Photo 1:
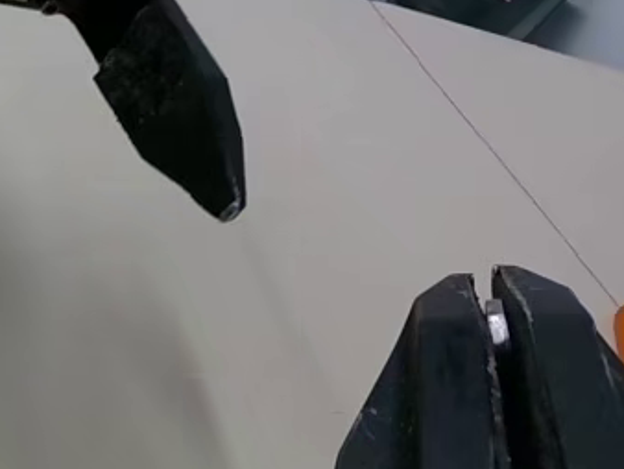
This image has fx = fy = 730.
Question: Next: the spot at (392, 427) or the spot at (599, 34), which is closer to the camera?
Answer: The spot at (392, 427).

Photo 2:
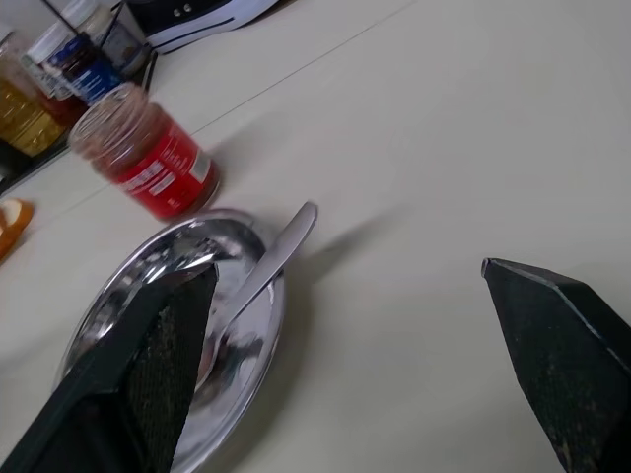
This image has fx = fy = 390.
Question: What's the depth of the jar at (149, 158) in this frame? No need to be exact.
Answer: 9 in.

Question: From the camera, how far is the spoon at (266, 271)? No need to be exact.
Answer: 7 in.

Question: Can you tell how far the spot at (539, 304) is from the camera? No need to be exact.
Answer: 3 in.

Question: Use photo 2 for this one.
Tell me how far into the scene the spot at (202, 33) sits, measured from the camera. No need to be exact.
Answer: 19 in.

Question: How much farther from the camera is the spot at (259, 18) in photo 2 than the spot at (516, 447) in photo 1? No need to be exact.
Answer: 15 in.

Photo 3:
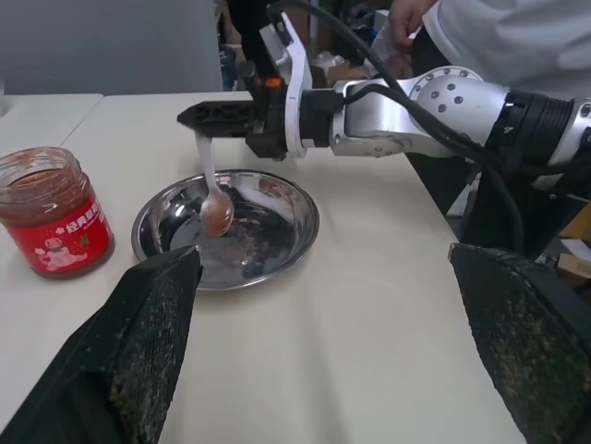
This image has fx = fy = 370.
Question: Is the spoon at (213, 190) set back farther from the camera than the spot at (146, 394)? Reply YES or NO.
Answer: YES.

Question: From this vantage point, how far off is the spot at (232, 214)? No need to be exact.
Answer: 12 in.

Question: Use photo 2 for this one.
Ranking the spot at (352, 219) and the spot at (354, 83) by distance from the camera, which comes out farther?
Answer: The spot at (354, 83).

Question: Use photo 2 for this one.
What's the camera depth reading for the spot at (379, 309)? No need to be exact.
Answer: 6 in.

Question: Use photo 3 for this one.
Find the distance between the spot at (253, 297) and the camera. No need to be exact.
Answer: 10 in.

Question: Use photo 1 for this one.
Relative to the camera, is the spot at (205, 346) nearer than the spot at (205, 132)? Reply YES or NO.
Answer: NO.

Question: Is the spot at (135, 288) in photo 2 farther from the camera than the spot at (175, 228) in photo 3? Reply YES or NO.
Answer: NO.

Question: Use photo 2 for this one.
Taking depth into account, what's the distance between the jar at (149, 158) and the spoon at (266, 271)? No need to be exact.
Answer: 5 in.

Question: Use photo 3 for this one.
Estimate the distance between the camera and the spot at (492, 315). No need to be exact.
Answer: 3 in.

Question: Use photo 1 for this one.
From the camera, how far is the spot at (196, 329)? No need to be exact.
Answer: 10 in.

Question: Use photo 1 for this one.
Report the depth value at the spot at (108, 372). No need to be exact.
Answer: 9 in.

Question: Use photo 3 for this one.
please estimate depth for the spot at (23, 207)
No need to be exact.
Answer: 8 in.

